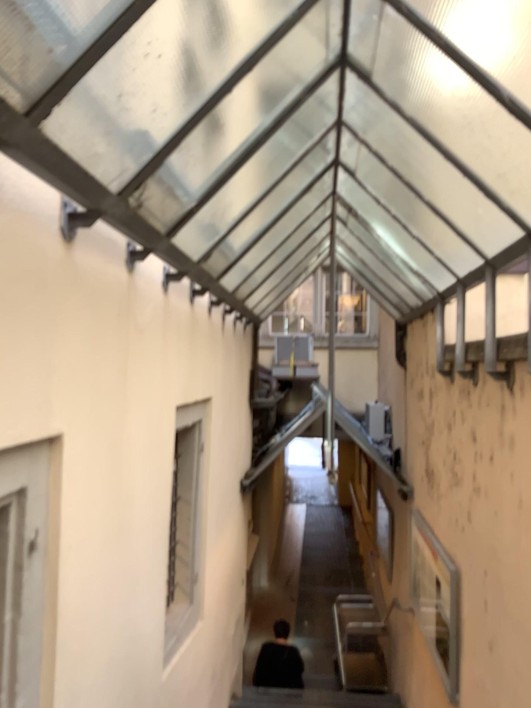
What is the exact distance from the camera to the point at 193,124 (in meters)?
1.94

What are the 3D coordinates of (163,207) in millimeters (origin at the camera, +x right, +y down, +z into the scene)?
(-406, -567, 2281)

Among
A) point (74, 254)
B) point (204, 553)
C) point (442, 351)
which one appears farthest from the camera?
point (204, 553)

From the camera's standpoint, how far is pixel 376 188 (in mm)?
3199

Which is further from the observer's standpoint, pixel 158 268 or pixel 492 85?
pixel 158 268

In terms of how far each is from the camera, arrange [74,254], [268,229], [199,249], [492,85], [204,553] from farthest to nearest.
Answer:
[204,553] → [268,229] → [199,249] → [74,254] → [492,85]

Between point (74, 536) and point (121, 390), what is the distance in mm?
692

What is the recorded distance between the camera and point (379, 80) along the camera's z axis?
2369mm

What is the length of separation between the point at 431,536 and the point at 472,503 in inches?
50.5

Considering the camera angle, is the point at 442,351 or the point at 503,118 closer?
the point at 503,118

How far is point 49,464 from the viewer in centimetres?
192

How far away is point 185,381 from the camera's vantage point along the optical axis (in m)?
3.76

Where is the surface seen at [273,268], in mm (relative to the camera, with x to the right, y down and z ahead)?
(54, -633, 4398)

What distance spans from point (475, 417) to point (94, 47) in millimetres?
2833

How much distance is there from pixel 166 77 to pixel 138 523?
203cm

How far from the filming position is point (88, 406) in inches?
85.3

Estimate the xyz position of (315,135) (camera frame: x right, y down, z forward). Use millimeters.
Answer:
(254, -1128, 3029)

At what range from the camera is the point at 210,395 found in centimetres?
449

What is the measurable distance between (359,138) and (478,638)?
2.88m

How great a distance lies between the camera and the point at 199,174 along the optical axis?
2289 millimetres

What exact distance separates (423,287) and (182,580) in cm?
274

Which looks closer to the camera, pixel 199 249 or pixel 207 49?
pixel 207 49

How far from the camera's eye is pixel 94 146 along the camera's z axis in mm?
1608
